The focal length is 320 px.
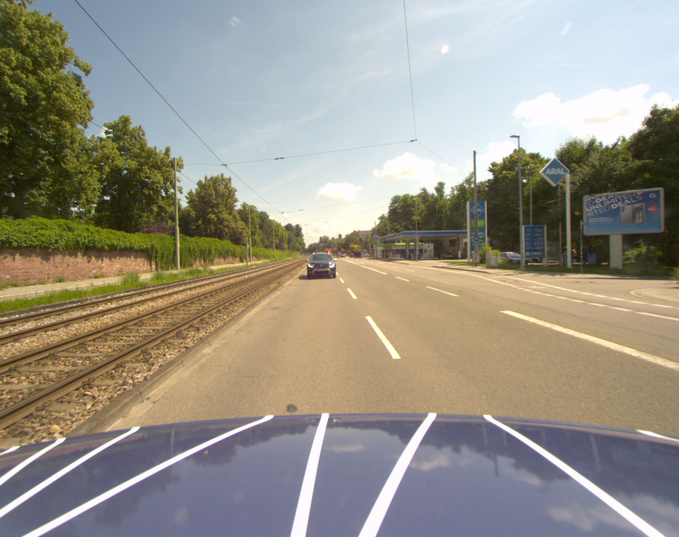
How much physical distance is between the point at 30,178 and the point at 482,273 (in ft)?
98.0

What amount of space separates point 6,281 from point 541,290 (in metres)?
23.1

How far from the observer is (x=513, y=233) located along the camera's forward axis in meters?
43.5

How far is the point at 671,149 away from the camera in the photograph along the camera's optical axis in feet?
70.6

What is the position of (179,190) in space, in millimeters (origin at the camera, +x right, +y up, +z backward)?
(-16784, 8145, -31986)

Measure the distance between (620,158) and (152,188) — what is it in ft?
121

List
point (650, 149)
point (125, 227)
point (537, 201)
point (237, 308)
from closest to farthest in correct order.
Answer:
point (237, 308) < point (650, 149) < point (125, 227) < point (537, 201)

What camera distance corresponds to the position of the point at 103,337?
6441 millimetres

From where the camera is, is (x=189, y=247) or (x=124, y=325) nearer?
(x=124, y=325)

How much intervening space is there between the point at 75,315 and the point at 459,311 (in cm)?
1129

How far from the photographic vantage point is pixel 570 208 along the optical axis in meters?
23.5

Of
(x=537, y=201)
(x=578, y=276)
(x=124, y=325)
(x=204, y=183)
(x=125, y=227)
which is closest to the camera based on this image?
(x=124, y=325)

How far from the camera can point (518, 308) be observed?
356 inches

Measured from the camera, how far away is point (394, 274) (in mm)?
23080

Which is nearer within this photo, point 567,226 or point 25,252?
point 25,252

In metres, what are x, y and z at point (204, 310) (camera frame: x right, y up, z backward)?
(-4.34, -1.34, -9.99)

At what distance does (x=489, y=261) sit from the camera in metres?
28.1

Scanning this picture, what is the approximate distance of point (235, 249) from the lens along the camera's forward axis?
1926 inches

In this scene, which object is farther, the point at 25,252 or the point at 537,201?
the point at 537,201

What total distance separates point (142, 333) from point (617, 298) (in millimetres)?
15266

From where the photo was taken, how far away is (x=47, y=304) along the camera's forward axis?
31.5ft

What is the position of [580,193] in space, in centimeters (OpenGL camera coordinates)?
(1737, 542, -2349)

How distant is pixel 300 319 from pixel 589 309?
7.94 m
